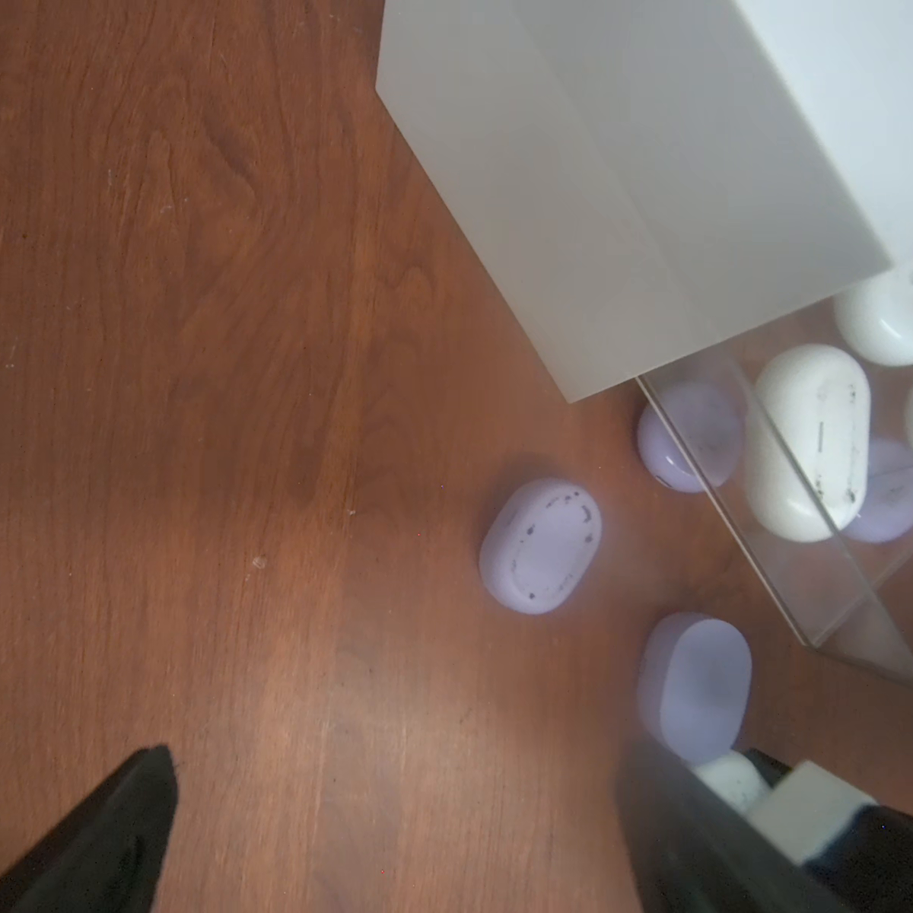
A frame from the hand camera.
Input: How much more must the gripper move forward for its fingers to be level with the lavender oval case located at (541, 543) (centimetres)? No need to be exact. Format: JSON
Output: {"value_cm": 11}
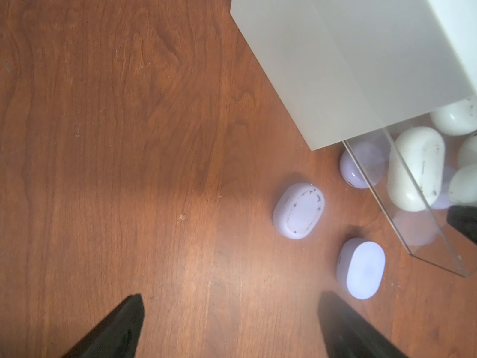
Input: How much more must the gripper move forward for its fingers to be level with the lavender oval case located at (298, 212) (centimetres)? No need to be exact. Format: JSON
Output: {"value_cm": 11}
